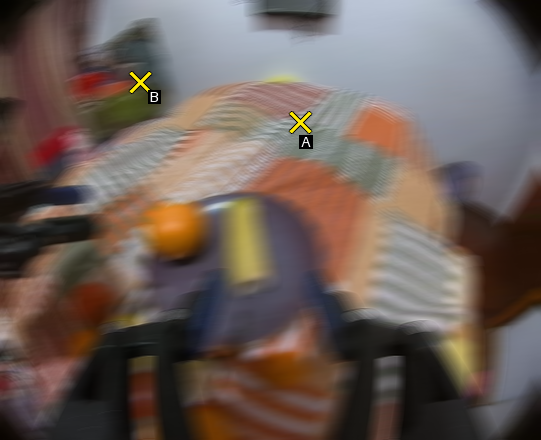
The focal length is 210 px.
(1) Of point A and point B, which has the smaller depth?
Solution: That would be point A.
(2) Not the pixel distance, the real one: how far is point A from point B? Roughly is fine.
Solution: Roughly 141 cm in a straight line.
